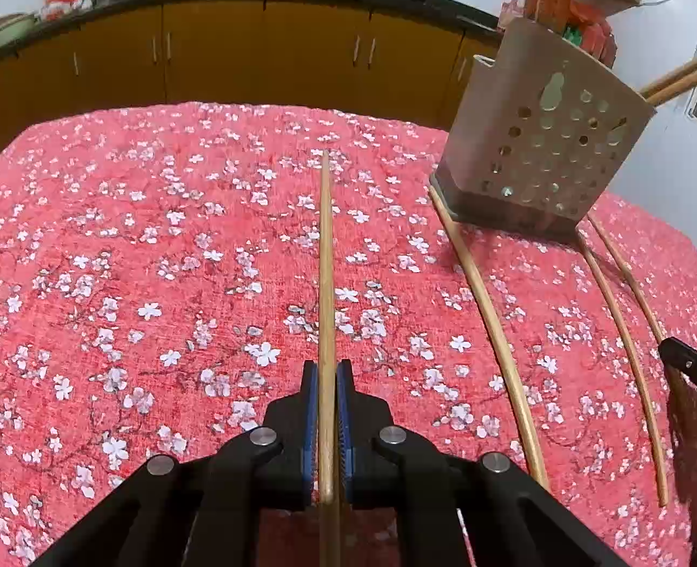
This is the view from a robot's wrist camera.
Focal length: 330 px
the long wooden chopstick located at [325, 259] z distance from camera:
16.7 centimetres
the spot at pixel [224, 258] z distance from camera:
15.9 centimetres
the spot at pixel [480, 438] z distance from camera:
12.4 centimetres
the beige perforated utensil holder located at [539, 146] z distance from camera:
17.2 centimetres
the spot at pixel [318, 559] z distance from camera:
8.5 centimetres
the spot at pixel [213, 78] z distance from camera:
101.7 centimetres
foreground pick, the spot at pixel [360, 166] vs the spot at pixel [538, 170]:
the spot at pixel [538, 170]
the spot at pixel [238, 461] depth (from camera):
6.2 centimetres
